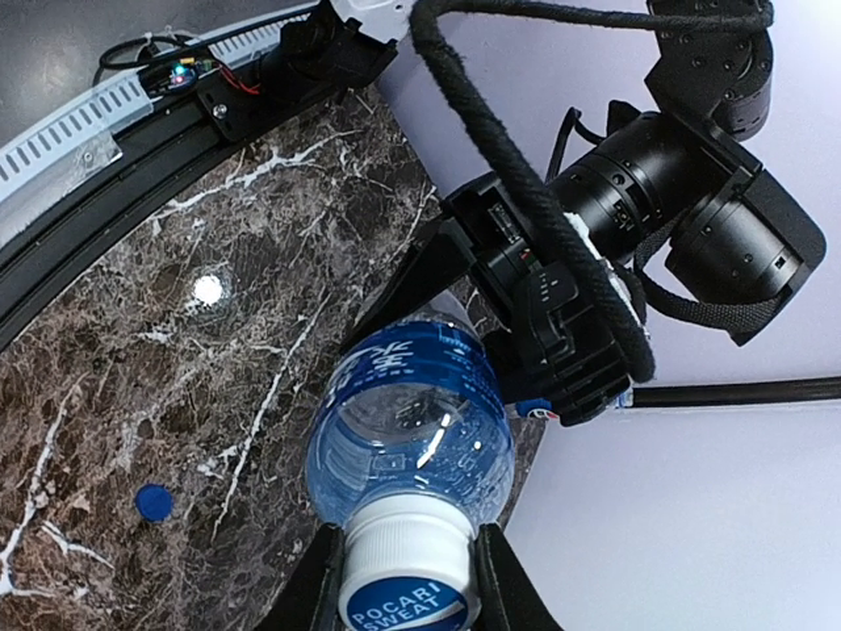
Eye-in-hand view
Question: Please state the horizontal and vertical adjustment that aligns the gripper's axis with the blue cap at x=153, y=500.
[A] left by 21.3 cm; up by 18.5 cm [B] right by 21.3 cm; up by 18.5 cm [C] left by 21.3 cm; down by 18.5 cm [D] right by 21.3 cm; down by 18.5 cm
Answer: [C]

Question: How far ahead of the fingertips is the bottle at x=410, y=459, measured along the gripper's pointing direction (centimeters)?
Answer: 1.8 cm

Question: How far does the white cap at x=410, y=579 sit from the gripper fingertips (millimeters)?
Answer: 21 mm

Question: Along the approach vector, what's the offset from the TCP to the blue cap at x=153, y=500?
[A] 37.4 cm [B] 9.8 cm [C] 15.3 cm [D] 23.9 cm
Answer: [C]

